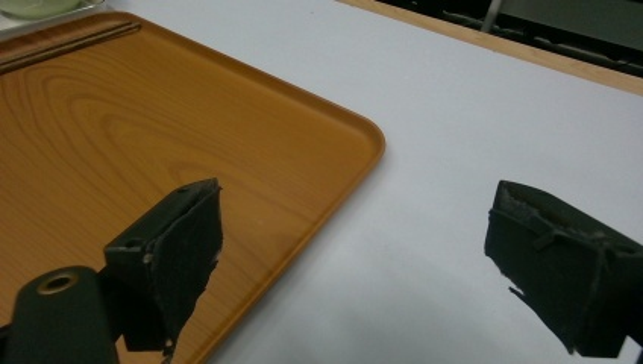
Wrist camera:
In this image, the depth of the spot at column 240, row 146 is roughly 252 millimeters.
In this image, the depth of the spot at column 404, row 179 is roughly 240 millimeters.
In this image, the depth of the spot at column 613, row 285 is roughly 62 millimeters.
